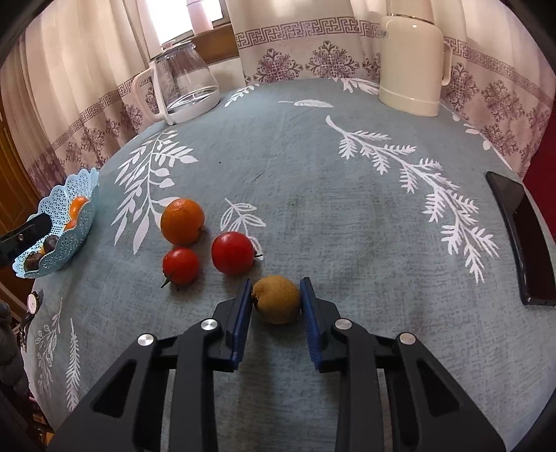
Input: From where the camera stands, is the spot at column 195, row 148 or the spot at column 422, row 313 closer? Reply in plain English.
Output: Of the spot at column 195, row 148 and the spot at column 422, row 313, the lower depth value goes to the spot at column 422, row 313.
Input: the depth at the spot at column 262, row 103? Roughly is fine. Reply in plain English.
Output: From the lens, the spot at column 262, row 103 is about 36 cm away.
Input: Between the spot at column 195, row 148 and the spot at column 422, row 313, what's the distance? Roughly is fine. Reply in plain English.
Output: The direct distance between the spot at column 195, row 148 and the spot at column 422, row 313 works out to 33 cm.
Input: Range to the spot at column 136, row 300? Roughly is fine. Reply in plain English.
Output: The spot at column 136, row 300 sits 14 cm from the camera.
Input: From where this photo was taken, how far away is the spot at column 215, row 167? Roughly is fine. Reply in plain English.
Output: In this image, the depth of the spot at column 215, row 167 is roughly 24 cm.
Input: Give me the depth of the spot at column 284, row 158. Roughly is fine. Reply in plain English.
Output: The spot at column 284, row 158 sits 22 cm from the camera.
